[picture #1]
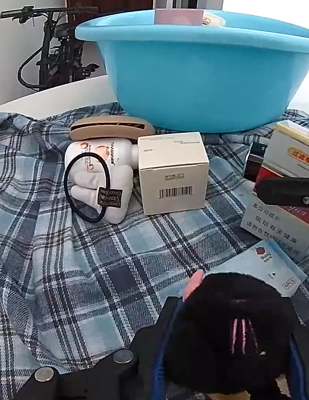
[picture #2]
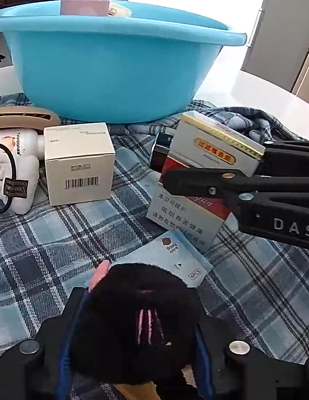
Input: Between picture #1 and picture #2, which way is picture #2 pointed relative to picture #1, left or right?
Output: Right
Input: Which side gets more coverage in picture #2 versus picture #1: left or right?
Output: Right
